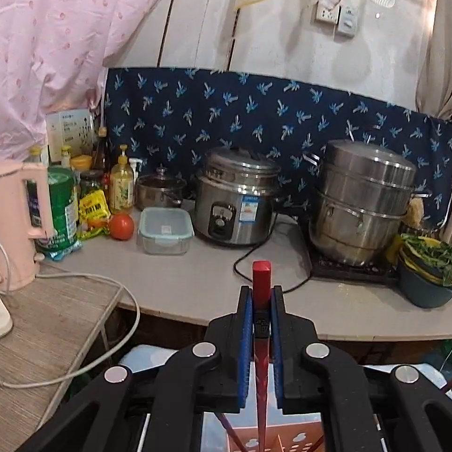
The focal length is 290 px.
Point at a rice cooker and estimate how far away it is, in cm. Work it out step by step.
Position in the image: (237, 203)
Edge pixels: (196, 193), (274, 203)
Size in pixels = √((274 − 196)² + (203 − 193)²) = 79 px
True size ≈ 22.8 cm
Distance = focal length × true size / size in pixels = 290 × 22.8 / 79 = 83.7 cm
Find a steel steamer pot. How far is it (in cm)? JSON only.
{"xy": [364, 200], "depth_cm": 70.5}
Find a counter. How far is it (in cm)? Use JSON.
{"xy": [176, 280], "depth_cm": 65.6}
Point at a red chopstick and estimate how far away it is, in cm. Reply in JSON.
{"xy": [261, 285], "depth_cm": 11.0}
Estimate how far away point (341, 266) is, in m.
0.780
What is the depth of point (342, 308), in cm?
67.3
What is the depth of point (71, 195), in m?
0.590
